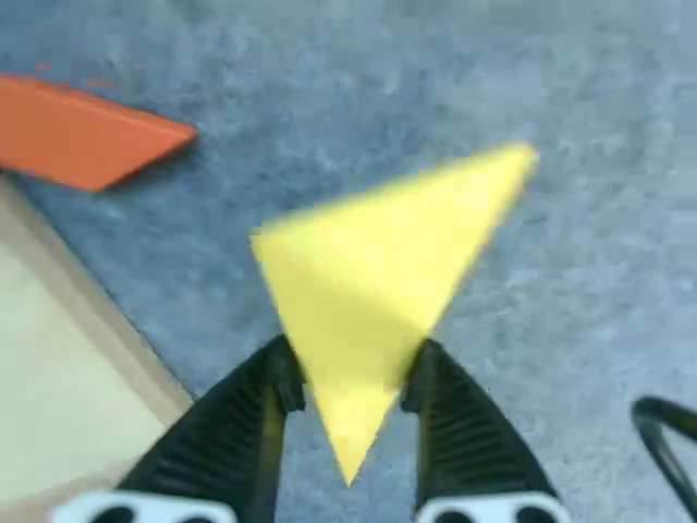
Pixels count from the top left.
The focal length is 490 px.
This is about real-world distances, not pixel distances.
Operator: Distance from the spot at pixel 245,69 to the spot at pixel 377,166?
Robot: ~4.4 cm
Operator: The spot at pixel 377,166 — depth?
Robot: ~14.2 cm
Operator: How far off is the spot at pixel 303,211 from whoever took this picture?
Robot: ~14.8 cm
